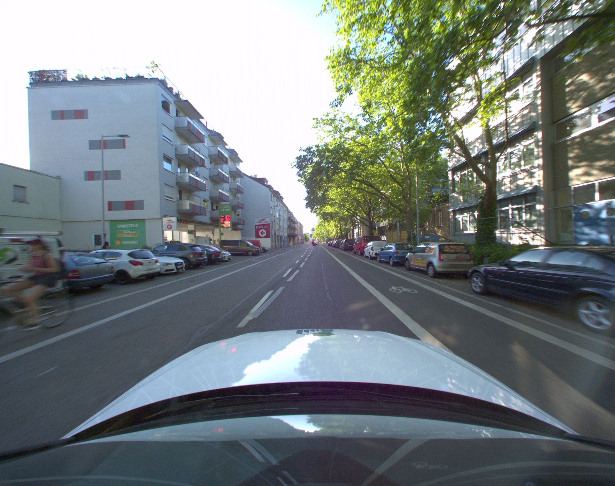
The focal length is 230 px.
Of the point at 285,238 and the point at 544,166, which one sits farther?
the point at 285,238

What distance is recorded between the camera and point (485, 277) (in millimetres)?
6177

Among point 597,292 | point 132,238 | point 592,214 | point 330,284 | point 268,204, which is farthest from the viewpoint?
point 268,204

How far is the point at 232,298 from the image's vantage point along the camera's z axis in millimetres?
6257

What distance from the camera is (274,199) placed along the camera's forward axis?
175ft

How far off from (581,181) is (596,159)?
1104mm

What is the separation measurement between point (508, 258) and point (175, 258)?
1419 cm

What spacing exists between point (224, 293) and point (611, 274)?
817 centimetres

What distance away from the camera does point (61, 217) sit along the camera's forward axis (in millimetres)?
21280

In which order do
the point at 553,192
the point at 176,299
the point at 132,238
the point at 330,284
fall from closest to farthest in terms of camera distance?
the point at 176,299 → the point at 330,284 → the point at 553,192 → the point at 132,238

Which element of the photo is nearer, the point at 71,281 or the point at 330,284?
the point at 71,281

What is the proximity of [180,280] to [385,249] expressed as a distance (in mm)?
11509

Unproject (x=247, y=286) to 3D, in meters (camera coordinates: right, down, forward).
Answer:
(-2.17, 1.50, 7.72)

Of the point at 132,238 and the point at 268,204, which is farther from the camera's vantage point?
the point at 268,204

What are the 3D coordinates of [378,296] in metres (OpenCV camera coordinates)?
(1.75, 1.41, 6.03)

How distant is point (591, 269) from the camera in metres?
3.94

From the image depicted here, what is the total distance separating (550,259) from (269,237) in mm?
44174

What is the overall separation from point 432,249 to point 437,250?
12.4 inches

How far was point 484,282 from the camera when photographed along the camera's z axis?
6.31m

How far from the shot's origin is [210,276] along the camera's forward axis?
1079cm

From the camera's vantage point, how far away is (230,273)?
11.7 meters

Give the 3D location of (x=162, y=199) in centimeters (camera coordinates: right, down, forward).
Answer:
(-1399, -386, 2155)

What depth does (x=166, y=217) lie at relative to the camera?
838 inches
